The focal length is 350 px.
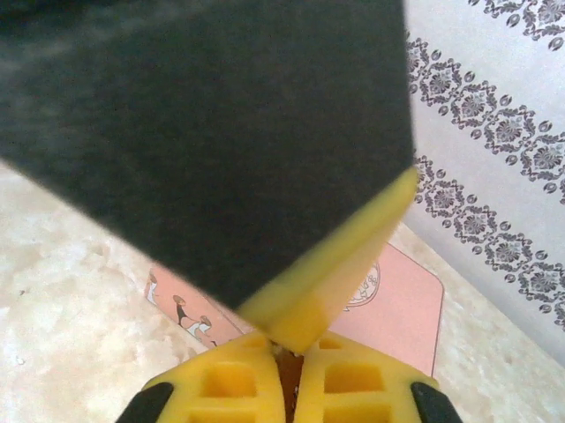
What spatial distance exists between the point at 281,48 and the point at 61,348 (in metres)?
0.301

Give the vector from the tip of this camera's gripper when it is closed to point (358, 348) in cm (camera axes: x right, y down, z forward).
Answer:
(1.6, -0.5, -1.6)

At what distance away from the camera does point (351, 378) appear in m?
0.072

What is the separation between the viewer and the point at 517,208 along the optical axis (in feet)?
1.616

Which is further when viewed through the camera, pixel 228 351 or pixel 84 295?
pixel 84 295

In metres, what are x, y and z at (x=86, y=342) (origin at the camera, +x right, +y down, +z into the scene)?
(-0.153, 0.099, 0.268)

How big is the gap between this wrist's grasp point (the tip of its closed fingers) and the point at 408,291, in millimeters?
269

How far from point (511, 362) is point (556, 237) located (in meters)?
0.181

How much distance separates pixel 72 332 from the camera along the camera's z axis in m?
0.270

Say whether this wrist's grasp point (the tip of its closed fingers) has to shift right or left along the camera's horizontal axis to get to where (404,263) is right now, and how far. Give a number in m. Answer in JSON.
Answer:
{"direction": "right", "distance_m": 0.126}

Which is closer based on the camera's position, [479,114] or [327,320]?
[327,320]

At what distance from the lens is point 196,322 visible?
0.954ft

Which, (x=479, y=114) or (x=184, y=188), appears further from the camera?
(x=479, y=114)

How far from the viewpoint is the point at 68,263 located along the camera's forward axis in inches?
12.08

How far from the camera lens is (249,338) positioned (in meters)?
0.083

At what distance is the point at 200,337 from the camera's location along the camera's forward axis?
0.300m

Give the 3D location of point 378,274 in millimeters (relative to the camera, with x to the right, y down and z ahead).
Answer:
(91, 57, 332)

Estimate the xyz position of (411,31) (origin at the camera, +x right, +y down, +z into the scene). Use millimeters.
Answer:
(198, -282, 527)

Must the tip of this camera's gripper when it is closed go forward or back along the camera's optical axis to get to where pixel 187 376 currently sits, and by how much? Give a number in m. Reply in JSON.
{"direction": "back", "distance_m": 0.027}

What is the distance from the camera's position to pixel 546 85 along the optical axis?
0.438 m

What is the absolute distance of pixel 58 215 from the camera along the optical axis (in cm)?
33.7

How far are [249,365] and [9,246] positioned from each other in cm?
32.2

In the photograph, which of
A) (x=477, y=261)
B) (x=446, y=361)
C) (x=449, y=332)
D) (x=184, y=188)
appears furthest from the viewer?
(x=477, y=261)

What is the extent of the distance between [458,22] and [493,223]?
0.294m

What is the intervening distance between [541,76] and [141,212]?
56.3 centimetres

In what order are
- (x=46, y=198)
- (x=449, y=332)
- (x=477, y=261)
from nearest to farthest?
(x=46, y=198)
(x=449, y=332)
(x=477, y=261)

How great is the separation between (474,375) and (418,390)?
17.04 inches
